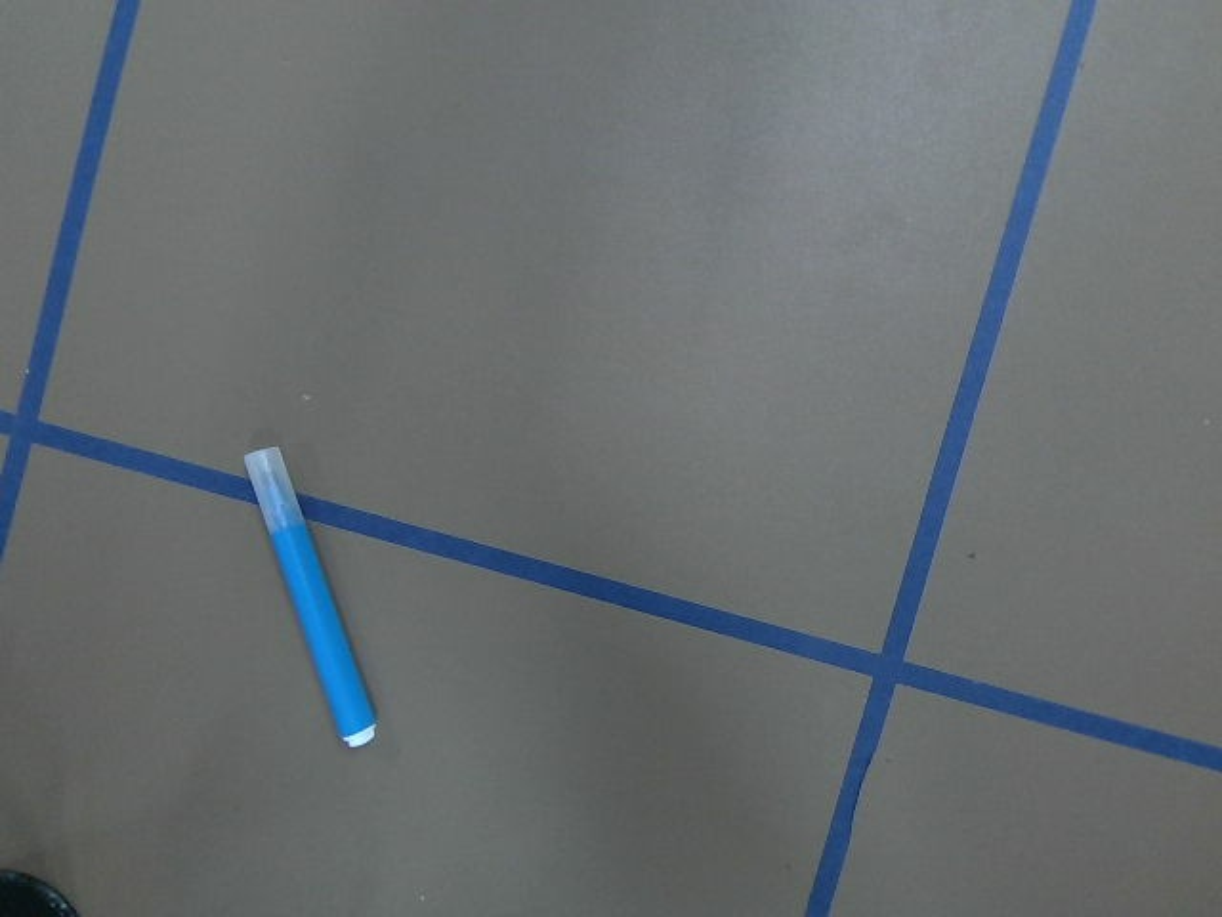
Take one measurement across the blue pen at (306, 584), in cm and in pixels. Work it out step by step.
True size ≈ 13.3 cm
Opposite edges: (259, 451), (364, 744)
Size in pixels = √((364 - 259)² + (744 - 451)²) = 311 px
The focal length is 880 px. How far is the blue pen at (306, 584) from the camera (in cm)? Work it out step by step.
Distance = focal length · true size / size in pixels = 880 · 13.3 / 311 = 37.6 cm
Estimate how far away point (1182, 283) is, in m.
0.378
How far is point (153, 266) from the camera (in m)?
0.388
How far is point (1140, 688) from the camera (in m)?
0.382
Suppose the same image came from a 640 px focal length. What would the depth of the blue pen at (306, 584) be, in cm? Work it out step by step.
Distance = focal length · true size / size in pixels = 640 · 13.3 / 311 = 27.4 cm
